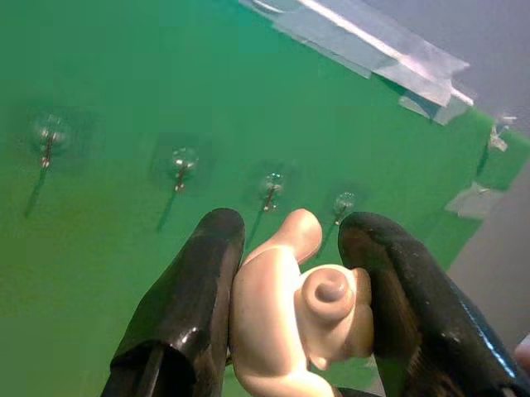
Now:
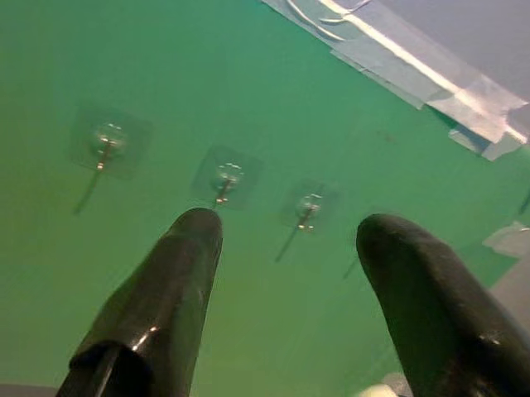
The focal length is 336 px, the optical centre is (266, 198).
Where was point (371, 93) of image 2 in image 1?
[317, 65]
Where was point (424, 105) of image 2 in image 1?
[371, 74]
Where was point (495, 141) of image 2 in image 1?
[444, 105]
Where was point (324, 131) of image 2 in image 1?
[275, 108]
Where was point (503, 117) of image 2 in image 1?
[449, 81]
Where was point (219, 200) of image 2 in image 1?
[176, 188]
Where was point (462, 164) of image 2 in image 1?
[416, 130]
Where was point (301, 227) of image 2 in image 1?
[266, 208]
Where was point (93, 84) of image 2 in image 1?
[24, 75]
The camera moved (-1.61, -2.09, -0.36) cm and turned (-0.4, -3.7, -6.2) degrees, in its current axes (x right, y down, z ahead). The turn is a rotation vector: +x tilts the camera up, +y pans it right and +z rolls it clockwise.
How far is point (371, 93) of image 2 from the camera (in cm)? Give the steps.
Same point in image 1: (317, 65)
Lens distortion: small
Corrected for the turn = (317, 65) rotated by (0.4, 3.7, 6.2) degrees = (354, 68)
Disparity in y = 68 − 93 = -25 px
Pixels from centre = 68 − 198 = -130 px
Depth = (focal length × move down − pixels from centre × move ahead) ÷ disparity = (336 × (-2.09) − (-130) × (-0.36)) ÷ (-25) = (-702.24 − 46.8) ÷ (-25) = -749.04 ÷ (-25) = 30.0 cm
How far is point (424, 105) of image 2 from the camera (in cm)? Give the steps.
Same point in image 1: (371, 74)
Lens distortion: small
Corrected for the turn = (371, 74) rotated by (0.4, 3.7, 6.2) degrees = (409, 82)
Disparity in y = 82 − 105 = -23 px
Pixels from centre = 82 − 198 = -116 px
Depth = (focal length × move down − pixels from centre × move ahead) ÷ disparity = (336 × (-2.09) − (-116) × (-0.36)) ÷ (-23) = (-702.24 − 41.76) ÷ (-23) = -744 ÷ (-23) = 32.3 cm
